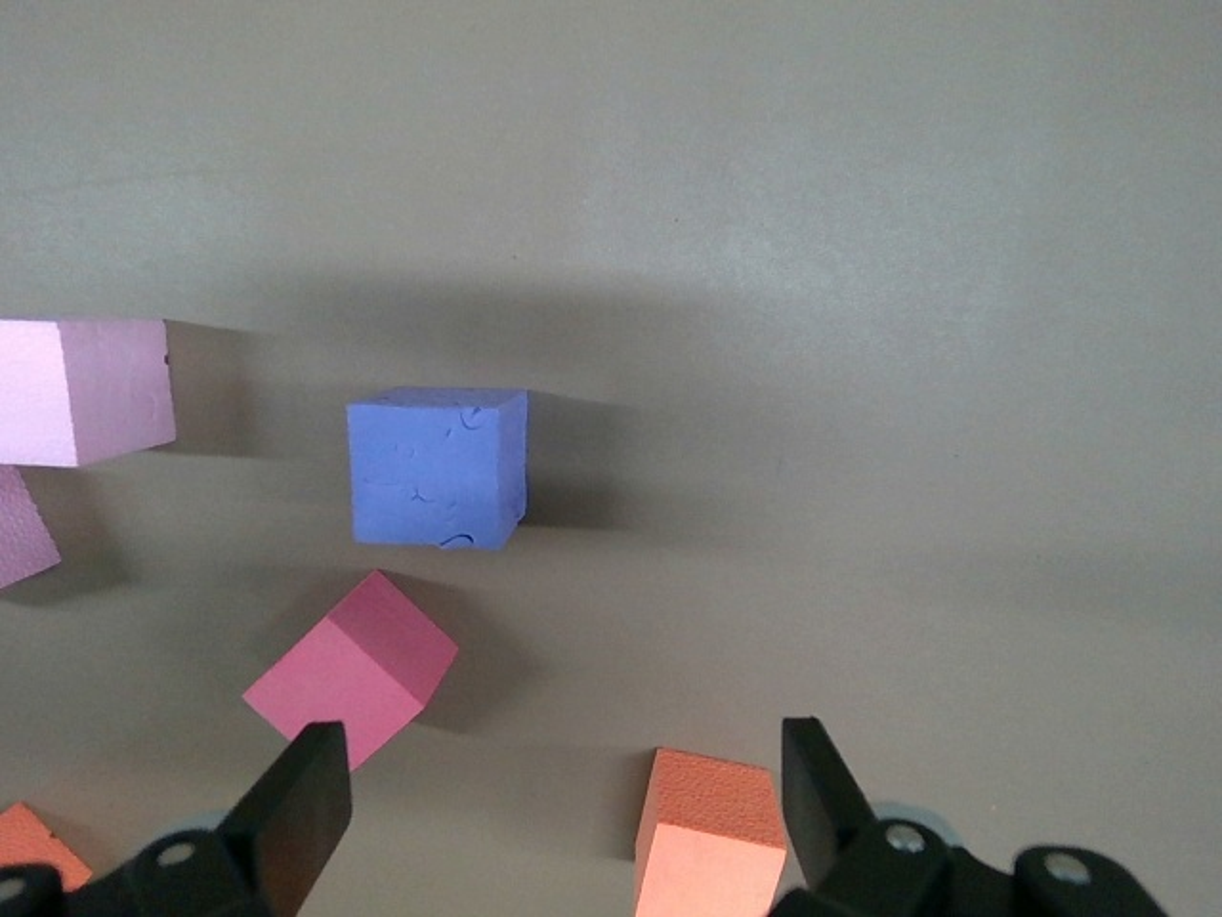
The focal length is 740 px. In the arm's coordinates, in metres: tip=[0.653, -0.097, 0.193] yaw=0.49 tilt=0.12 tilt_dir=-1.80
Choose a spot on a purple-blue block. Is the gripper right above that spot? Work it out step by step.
Purple-blue block: pixel (440, 453)
Spot straight below the gripper: (621, 500)
Gap right in the picture ≈ -0.069 m
Gap up in the picture ≈ 0.034 m
Picture right, in the arm's axes = (cos(yaw), sin(yaw)) = (cos(0.49), sin(0.49)) = (0.882, 0.471)
Picture up, in the arm's axes = (-sin(yaw), cos(yaw)) = (-0.471, 0.882)
Move = gap right * picture right + gap up * picture up = -0.069 * (0.882, 0.471) + 0.034 * (-0.471, 0.882) = (-0.077, -0.003) m
Target = tip + move = (0.653, -0.097) + (-0.077, -0.003) = (0.576, -0.100) m
Length of the move = sqrt((-0.077)^2 + (-0.003)^2) = 0.077 m
Lined up (within 0.02 m)? 0.077 >= 0.02, so no
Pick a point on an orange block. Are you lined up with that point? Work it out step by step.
Orange block: pixel (711, 839)
Spot straight below the gripper: (621, 500)
Gap right in the picture ≈ 0.043 m
Gap up in the picture ≈ -0.141 m
Picture right, in the arm's axes = (cos(yaw), sin(yaw)) = (cos(0.49), sin(0.49)) = (0.882, 0.471)
Picture up, in the arm's axes = (-sin(yaw), cos(yaw)) = (-0.471, 0.882)
Move = gap right * picture right + gap up * picture up = 0.043 * (0.882, 0.471) + (-0.141) * (-0.471, 0.882) = (0.104, -0.104) m
Target = tip + move = (0.653, -0.097) + (0.104, -0.104) = (0.757, -0.201) m
Length of the move = sqrt(0.104^2 + (-0.104)^2) = 0.147 m
Lined up (within 0.02 m)? 0.147 >= 0.02, so no
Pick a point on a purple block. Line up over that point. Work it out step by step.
Purple block: pixel (27, 549)
Spot straight below the gripper: (621, 500)
Gap right in the picture ≈ -0.296 m
Gap up in the picture ≈ -0.024 m
Picture right, in the arm's axes = (cos(yaw), sin(yaw)) = (cos(0.49), sin(0.49)) = (0.882, 0.471)
Picture up, in the arm's axes = (-sin(yaw), cos(yaw)) = (-0.471, 0.882)
Move = gap right * picture right + gap up * picture up = -0.296 * (0.882, 0.471) + (-0.024) * (-0.471, 0.882) = (-0.250, -0.161) m
Target = tip + move = (0.653, -0.097) + (-0.250, -0.161) = (0.403, -0.258) m
Length of the move = sqrt((-0.250)^2 + (-0.161)^2) = 0.297 m
Lined up before moving (within 0.02 m)? 0.297 >= 0.02, so no
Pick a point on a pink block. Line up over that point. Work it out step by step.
Pink block: pixel (371, 663)
Spot straight below the gripper: (621, 500)
Gap right in the picture ≈ -0.106 m
Gap up in the picture ≈ -0.059 m
Picture right, in the arm's axes = (cos(yaw), sin(yaw)) = (cos(0.49), sin(0.49)) = (0.882, 0.471)
Picture up, in the arm's axes = (-sin(yaw), cos(yaw)) = (-0.471, 0.882)
Move = gap right * picture right + gap up * picture up = -0.106 * (0.882, 0.471) + (-0.059) * (-0.471, 0.882) = (-0.066, -0.102) m
Target = tip + move = (0.653, -0.097) + (-0.066, -0.102) = (0.587, -0.199) m
Length of the move = sqrt((-0.066)^2 + (-0.102)^2) = 0.121 m
Lined up before moving (within 0.02 m)? 0.121 >= 0.02, so no
